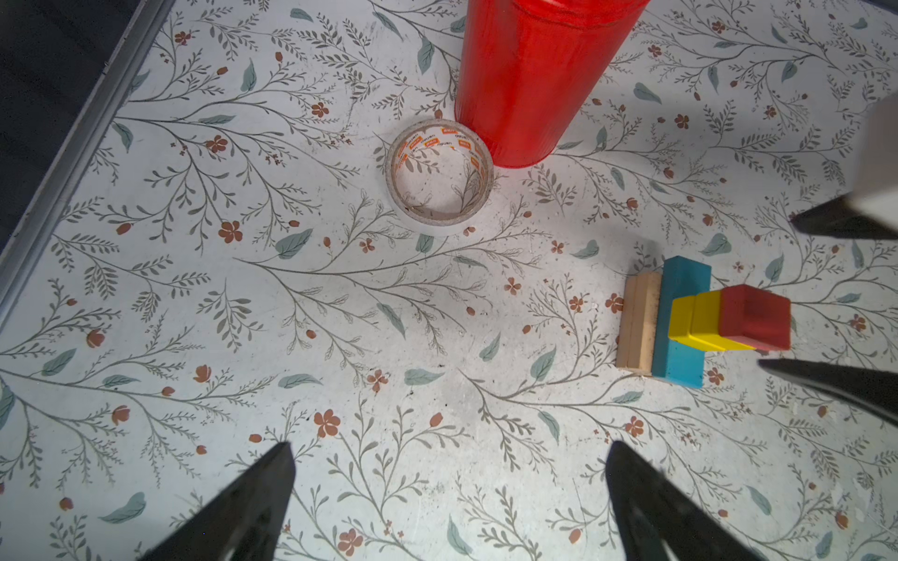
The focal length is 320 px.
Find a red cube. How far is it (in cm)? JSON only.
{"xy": [756, 314], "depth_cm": 18.3}
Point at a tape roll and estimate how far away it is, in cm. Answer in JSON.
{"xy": [441, 174], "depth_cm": 28.7}
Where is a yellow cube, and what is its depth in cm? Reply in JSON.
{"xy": [706, 310], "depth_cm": 20.7}
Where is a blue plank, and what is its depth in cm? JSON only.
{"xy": [678, 361], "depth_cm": 23.0}
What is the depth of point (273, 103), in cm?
28.3
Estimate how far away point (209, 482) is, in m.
0.224
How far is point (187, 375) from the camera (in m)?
0.235
